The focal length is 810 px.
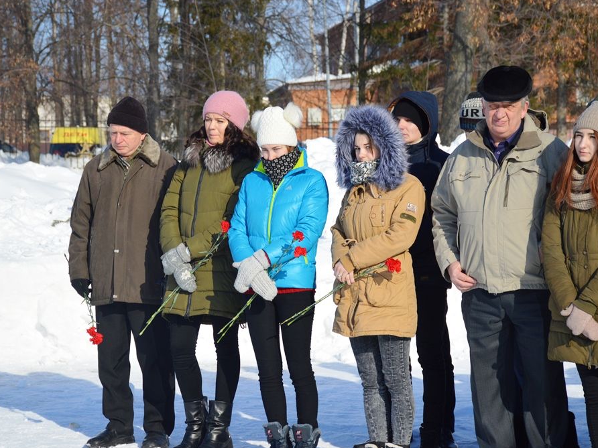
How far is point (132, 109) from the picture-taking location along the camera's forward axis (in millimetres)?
4653

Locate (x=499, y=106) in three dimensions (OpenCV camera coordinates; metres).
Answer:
(0.91, -0.54, 3.70)

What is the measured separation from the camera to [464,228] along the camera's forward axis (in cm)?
380

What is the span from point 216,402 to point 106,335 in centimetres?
82

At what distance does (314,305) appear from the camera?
403 centimetres

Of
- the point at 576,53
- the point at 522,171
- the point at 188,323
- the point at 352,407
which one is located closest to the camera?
the point at 522,171

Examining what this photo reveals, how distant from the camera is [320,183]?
412 centimetres

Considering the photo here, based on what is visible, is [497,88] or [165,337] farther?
[165,337]

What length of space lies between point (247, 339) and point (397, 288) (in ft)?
11.8

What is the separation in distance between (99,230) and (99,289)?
346mm

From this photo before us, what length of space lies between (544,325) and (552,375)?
23cm

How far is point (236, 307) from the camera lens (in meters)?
4.30

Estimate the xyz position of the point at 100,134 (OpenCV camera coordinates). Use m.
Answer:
(-7.36, -3.31, 29.84)

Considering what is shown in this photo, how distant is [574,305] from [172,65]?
15.0 meters

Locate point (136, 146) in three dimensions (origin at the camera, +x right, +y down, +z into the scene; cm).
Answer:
(-95, -45, 471)

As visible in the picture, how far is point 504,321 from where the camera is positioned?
3768 millimetres

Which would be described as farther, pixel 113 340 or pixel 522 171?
pixel 113 340

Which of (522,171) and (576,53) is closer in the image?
(522,171)

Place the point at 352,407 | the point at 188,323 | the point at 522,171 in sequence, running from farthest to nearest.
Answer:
1. the point at 352,407
2. the point at 188,323
3. the point at 522,171

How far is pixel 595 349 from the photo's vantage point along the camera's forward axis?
133 inches

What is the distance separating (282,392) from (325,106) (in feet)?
81.1

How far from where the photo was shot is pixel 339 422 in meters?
4.95

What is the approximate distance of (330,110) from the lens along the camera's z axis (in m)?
26.1
